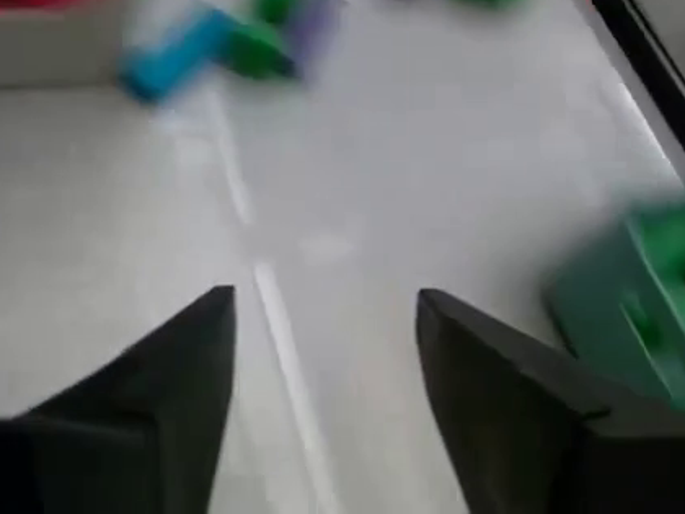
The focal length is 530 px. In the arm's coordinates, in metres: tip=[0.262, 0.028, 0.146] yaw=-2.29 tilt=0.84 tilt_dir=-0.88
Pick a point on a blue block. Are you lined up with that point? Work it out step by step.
Blue block: at (160, 67)
Where the gripper would land if lowered vertically: (243, 408)
Gap right in the image ≈ -0.056 m
Gap up in the image ≈ 0.177 m
Image right, in the arm's axes = (cos(yaw), sin(yaw)) = (cos(-2.29), sin(-2.29)) = (-0.659, -0.752)
Image up, in the arm's axes = (-sin(yaw), cos(yaw)) = (0.752, -0.659)
Move = gap right · image right + gap up · image up = -0.056 · (-0.659, -0.752) + 0.177 · (0.752, -0.659) = (0.170, -0.075) m
New position = tip + move = (0.262, 0.028) + (0.170, -0.075) = (0.432, -0.047) m
Distance to move = √(0.170² + (-0.075)²) = 0.186 m
Lined up (within 0.02 m)? 0.186 ≥ 0.02, so no
